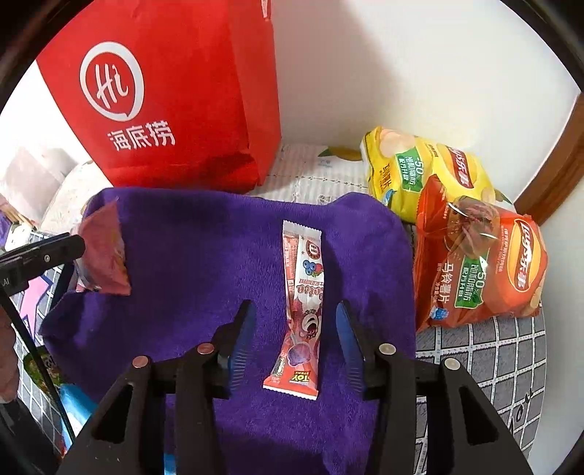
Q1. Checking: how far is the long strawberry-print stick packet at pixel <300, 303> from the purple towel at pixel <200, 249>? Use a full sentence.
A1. The long strawberry-print stick packet at pixel <300, 303> and the purple towel at pixel <200, 249> sit about 10.6 cm from each other.

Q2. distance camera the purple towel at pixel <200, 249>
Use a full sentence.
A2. The distance from the camera to the purple towel at pixel <200, 249> is 18.9 cm.

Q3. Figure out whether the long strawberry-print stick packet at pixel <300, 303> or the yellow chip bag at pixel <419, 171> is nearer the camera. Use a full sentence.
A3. Between the yellow chip bag at pixel <419, 171> and the long strawberry-print stick packet at pixel <300, 303>, the one closer to the camera is the long strawberry-print stick packet.

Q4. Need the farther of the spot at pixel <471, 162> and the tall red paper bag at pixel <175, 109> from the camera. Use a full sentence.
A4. Ranking the spot at pixel <471, 162> and the tall red paper bag at pixel <175, 109> by depth, the farther comes out as the spot at pixel <471, 162>.

